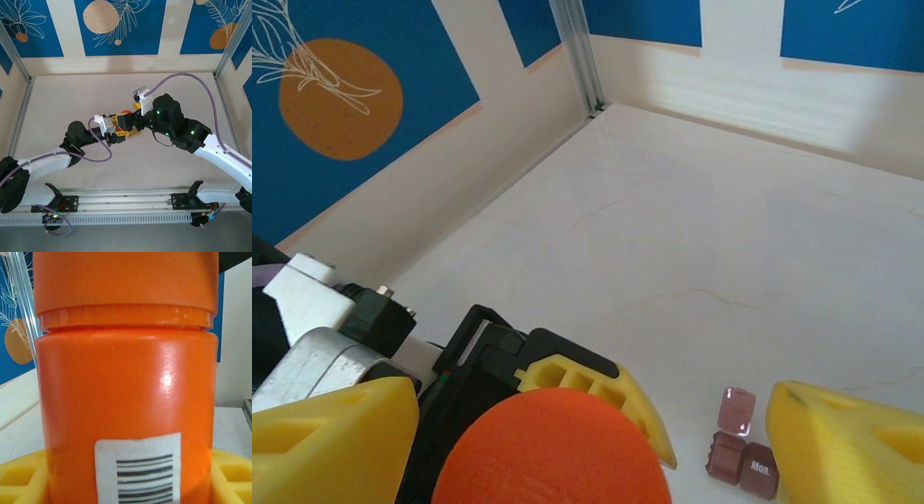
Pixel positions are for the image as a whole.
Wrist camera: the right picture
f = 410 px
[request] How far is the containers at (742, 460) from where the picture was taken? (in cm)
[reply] Roughly 35.5 centimeters.
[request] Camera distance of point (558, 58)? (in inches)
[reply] Roughly 31.7 inches.
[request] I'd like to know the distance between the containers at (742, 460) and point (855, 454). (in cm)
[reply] Roughly 34.0 centimeters.
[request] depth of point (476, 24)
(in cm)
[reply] Roughly 66.5 centimeters.
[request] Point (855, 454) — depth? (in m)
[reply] Roughly 0.064 meters.
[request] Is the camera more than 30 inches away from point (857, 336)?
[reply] No.
